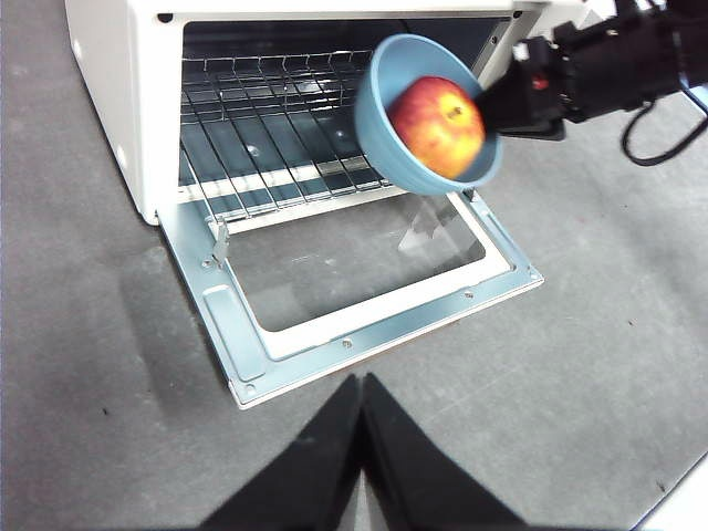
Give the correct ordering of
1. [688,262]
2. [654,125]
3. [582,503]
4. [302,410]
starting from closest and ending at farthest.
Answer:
[302,410], [582,503], [688,262], [654,125]

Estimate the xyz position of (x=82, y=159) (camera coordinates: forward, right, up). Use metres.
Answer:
(0.429, -0.238, 0.091)

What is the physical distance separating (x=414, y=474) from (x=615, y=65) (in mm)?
328

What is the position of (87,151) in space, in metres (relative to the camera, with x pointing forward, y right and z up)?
(0.436, -0.237, 0.100)

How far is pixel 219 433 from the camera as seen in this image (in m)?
0.341

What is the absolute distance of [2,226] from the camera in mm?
375

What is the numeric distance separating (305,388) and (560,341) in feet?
0.838

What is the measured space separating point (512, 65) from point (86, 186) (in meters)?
0.347

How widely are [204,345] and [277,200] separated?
136mm

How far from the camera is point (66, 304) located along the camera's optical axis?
1.172ft

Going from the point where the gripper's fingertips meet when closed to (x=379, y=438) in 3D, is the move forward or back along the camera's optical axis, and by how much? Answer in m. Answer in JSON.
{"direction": "back", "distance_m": 0.036}

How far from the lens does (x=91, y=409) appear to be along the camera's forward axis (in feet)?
1.066

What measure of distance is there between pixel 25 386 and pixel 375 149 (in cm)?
28.3

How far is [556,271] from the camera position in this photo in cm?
53.6

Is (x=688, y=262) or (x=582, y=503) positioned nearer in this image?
(x=582, y=503)

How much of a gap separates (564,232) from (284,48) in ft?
1.209

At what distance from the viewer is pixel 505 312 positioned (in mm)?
482

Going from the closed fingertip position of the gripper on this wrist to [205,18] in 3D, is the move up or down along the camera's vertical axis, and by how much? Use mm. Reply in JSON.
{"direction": "up", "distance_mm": 158}

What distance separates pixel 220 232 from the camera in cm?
36.1

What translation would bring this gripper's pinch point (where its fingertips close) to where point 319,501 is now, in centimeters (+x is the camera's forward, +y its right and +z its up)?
(-4.9, -0.7, -0.5)

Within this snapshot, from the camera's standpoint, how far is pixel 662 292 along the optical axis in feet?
1.875

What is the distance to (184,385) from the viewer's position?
1.154 feet

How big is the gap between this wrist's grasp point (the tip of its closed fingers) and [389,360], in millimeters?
296

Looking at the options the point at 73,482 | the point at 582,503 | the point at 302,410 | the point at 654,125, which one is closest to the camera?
the point at 73,482

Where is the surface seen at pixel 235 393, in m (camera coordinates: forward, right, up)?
(0.319, -0.081, -0.081)

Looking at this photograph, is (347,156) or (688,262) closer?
(347,156)

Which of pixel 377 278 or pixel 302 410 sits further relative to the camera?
pixel 377 278
